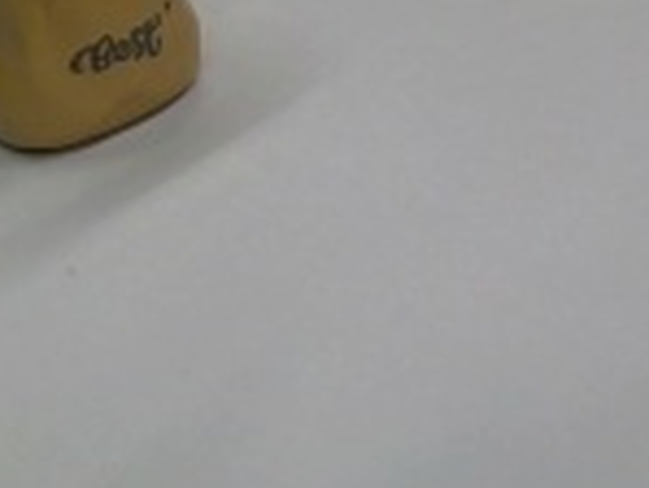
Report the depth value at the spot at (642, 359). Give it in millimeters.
Looks like 242mm.
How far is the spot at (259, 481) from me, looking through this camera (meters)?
It's about 0.221m away.
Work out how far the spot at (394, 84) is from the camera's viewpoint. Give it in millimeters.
Depth: 339mm.
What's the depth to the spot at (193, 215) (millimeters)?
It's about 290mm away.
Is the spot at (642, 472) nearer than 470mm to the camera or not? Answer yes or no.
yes
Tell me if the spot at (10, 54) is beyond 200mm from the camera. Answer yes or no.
yes
